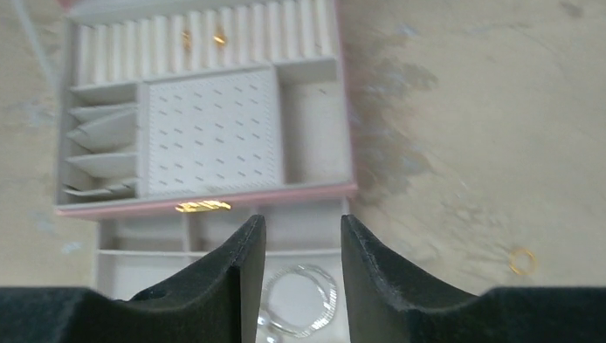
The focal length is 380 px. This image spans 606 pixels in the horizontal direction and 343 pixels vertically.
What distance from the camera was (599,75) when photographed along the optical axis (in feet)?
1.145

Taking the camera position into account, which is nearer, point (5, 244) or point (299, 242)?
point (299, 242)

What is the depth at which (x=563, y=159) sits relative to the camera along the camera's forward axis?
335 mm

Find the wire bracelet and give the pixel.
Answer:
[304, 300]

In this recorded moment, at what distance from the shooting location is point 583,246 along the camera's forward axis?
0.317 m

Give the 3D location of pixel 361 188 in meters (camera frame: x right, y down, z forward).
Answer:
(0.053, 0.016, 0.347)

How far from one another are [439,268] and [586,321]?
1.038 feet

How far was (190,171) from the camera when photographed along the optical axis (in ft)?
0.940

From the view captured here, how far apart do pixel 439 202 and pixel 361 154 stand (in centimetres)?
8.2

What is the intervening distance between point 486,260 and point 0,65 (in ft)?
1.748

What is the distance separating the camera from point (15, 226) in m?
0.371

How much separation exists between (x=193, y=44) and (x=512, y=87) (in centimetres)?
29.1

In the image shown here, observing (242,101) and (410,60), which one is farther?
(410,60)

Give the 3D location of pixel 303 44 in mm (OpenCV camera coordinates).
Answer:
(0, -102, 309)

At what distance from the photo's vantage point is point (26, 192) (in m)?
0.378

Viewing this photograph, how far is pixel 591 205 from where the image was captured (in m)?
0.324

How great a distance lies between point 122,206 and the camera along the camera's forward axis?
28.2 centimetres

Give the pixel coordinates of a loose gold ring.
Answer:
(521,262)

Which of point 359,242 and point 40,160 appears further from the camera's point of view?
point 40,160
